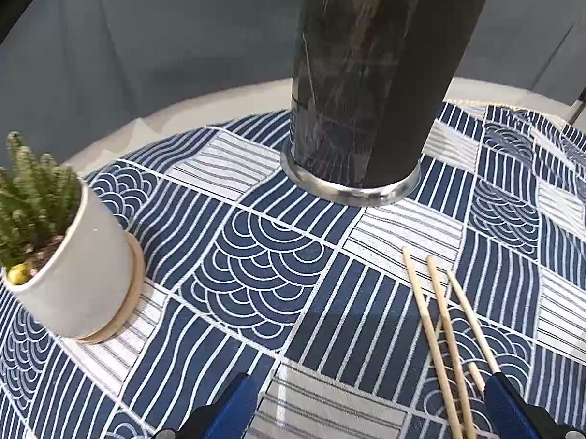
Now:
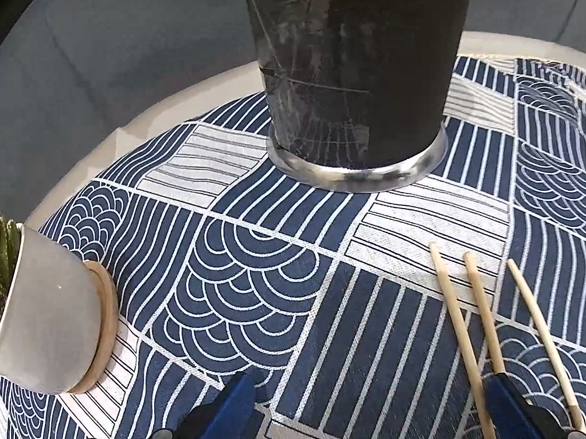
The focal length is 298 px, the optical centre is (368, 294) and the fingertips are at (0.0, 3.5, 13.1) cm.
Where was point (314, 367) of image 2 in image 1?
[316, 325]
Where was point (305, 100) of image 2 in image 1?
[325, 131]
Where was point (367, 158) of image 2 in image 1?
[362, 180]
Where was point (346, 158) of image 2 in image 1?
[346, 178]
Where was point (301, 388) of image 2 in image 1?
[305, 339]
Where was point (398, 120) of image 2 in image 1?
[389, 155]
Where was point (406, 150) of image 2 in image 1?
[391, 178]
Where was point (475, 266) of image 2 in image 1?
[434, 266]
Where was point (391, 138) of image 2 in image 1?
[382, 167]
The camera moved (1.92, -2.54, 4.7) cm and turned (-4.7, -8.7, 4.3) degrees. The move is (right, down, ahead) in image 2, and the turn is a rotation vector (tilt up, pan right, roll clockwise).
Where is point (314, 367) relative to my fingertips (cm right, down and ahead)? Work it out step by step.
Same point in image 1: (316, 325)
Lens distortion: small
Without the rotation = (316, 325) rotated by (4.7, 8.7, -4.3) degrees = (363, 302)
Disparity in y = 302 - 367 = -65 px
Pixels from centre = 302 - 294 = 8 px
Depth = (focal length × move down - pixels from centre × move ahead) / disparity = (298 × (-2.54) - 8 × 4.7) / (-65) = (-756.92 - 37.6) / (-65) = -794.52 / (-65) = 12.2 cm
Right of the camera = (x - centre x) × depth / focal length = (314 - 368) × 12.2 / 298 = -2.2 cm
Down from the camera = (y - centre y) × depth / focal length = (367 - 294) × 12.2 / 298 = 3.0 cm
From the fingertips = (right, down, depth) - fingertips = (-2.2, 3.0, 12.2) - (0.0, 3.5, 13.1) = (-2.2, -0.5, -0.9) cm
Between the fingers? maybe
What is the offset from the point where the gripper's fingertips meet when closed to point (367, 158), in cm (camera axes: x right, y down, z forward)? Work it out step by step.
Same point in image 1: (362, 180)
Lens distortion: small
Without the rotation = (362, 180) rotated by (4.7, 8.7, -4.3) degrees = (398, 149)
Disparity in x = 398 - 367 = 31 px
Pixels from centre = 398 - 368 = 30 px
Depth = (focal length × move right - pixels from centre × move ahead) / disparity = (298 × 1.92 - 30 × 4.7) / 31 = (572.16 - 141) / 31 = 431.16 / 31 = 13.9 cm
Right of the camera ≈ -0.1 cm
Down from the camera ≈ -6.9 cm
From the fingertips = (right, down, depth) - fingertips = (-0.1, -6.9, 13.9) - (0.0, 3.5, 13.1) = (-0.1, -10.4, 0.8) cm
Between the fingers? no
